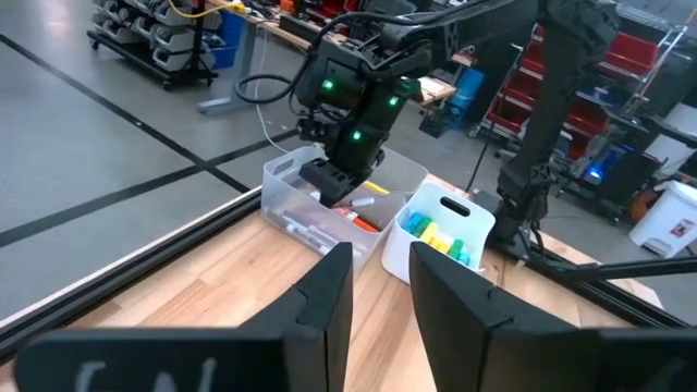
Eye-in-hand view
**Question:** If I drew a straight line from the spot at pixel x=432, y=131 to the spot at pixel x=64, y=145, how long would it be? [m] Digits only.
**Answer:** 1.95

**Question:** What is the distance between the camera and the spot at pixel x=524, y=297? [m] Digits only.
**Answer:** 0.58

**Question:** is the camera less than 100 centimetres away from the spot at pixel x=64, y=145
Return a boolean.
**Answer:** false

